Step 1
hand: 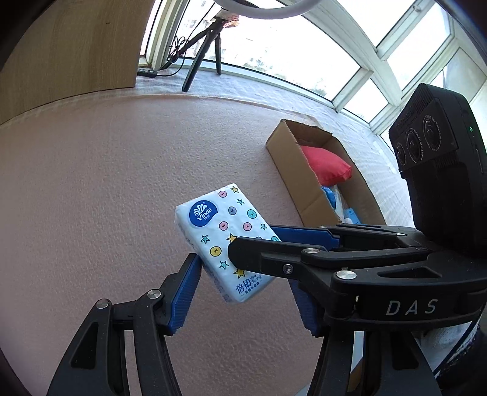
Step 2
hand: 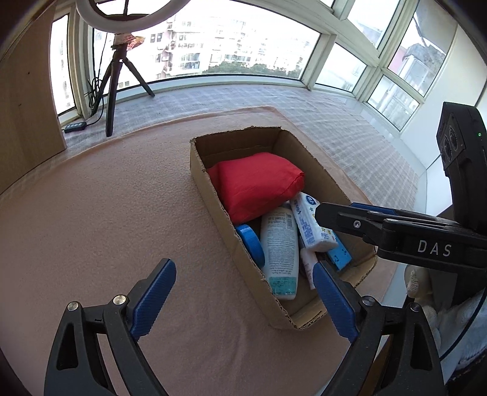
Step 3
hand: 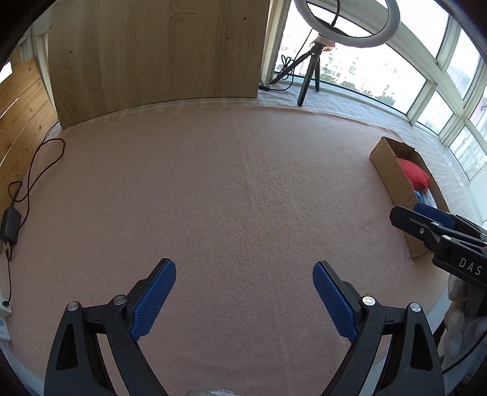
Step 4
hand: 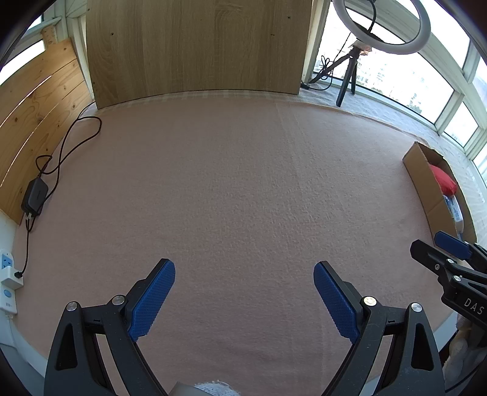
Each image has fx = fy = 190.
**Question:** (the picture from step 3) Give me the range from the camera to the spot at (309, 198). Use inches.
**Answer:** 10.2 in

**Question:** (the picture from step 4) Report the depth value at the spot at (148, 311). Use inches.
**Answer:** 2.8 in

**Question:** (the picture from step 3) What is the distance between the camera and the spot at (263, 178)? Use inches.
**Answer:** 10.5 in

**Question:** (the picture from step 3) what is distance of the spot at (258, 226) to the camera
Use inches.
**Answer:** 8.9 in

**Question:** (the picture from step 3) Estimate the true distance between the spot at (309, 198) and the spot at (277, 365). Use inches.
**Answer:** 8.7 in

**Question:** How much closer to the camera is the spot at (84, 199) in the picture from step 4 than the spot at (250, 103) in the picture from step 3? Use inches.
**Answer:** 6.8 in

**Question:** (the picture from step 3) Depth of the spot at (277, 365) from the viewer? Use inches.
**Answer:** 5.7 in

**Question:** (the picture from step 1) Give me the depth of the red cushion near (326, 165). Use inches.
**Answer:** 10.4 in

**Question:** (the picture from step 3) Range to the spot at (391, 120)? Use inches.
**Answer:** 22.0 in

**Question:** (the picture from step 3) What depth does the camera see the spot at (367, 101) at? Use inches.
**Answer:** 22.0 in

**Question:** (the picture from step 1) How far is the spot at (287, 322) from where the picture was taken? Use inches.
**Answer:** 7.3 in

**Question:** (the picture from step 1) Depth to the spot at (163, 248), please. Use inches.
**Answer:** 6.8 in

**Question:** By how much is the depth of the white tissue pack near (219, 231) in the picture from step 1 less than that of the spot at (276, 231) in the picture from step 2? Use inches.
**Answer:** 4.1 in

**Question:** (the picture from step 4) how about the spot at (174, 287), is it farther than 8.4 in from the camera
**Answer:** no

